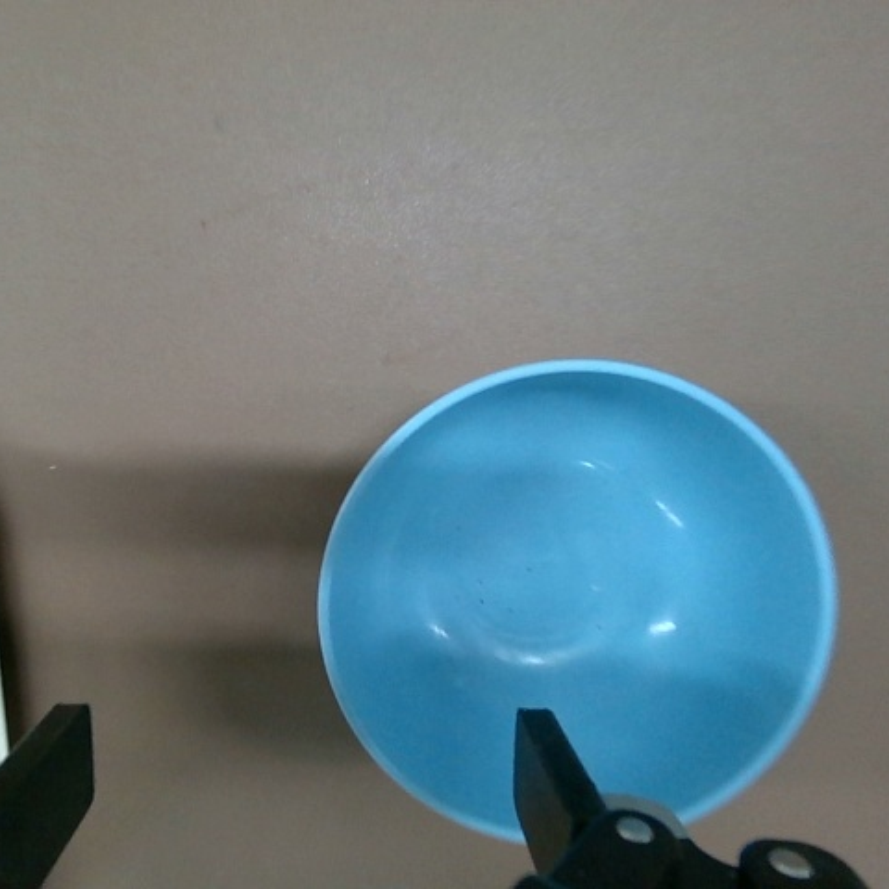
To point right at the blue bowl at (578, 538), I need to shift 82 mm right and 29 mm up.
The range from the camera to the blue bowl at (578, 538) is 228 mm.
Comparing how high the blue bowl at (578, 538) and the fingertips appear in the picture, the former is higher.
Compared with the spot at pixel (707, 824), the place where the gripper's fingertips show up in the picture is higher.
